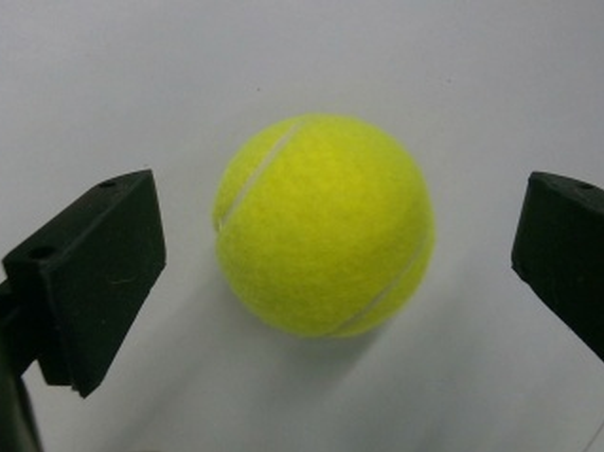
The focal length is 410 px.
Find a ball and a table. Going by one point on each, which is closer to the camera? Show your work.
Ball: at (322, 224), depth ≈ 9.5 cm
Table: at (479, 86), depth ≈ 19.0 cm
Depths: 9.5 < 19.0
Closer: ball
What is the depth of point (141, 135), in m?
0.162
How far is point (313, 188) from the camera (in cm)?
9.6
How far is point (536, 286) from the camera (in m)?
0.089
